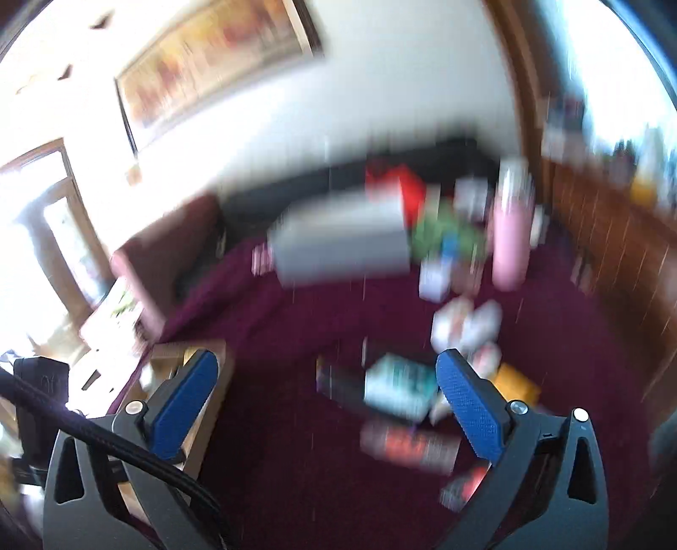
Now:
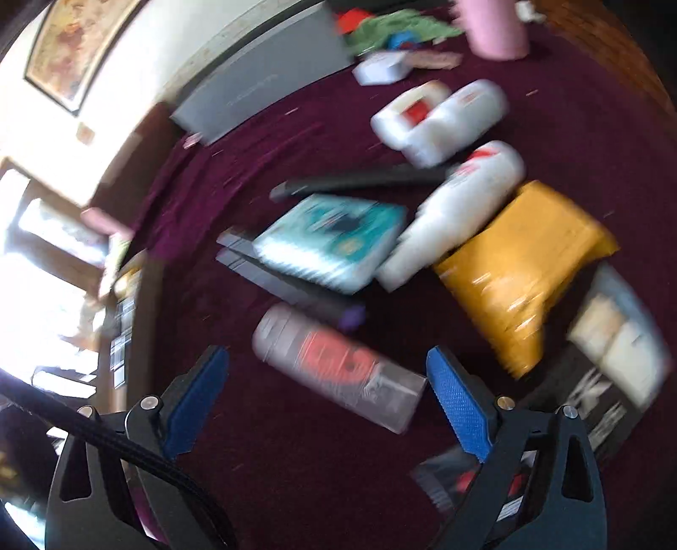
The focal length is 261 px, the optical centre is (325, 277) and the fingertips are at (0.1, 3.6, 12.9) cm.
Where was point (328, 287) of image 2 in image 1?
[405, 418]
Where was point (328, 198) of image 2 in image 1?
[401, 358]
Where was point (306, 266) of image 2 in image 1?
[395, 405]
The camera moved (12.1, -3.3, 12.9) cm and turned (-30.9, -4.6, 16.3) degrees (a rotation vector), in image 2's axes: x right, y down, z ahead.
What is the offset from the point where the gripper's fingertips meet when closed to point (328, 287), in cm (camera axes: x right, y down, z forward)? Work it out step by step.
Same point in image 1: (405, 418)
Lens distortion: too large to triangulate
Estimated depth ≈ 14.6 cm
Right of the camera = (x − centre x) × depth / focal length = (328 − 325) × 14.6 / 261 = 0.2 cm
Down from the camera = (y − centre y) × depth / focal length = (287 − 277) × 14.6 / 261 = 0.6 cm
From the fingertips = (right, down, depth) − fingertips = (0.2, 0.6, 14.6) − (0.1, 3.6, 12.9) = (0.1, -3.0, 1.7) cm
Between the fingers? no
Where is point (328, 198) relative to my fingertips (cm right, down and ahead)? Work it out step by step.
Same point in image 1: (401, 358)
Lens distortion: too large to triangulate
Estimated depth ≈ 17.5 cm
Right of the camera ≈ 0.2 cm
Down from the camera ≈ -5.5 cm
From the fingertips = (right, down, depth) − fingertips = (0.2, -5.5, 17.5) − (0.1, 3.6, 12.9) = (0.1, -9.1, 4.6) cm
Between the fingers? no
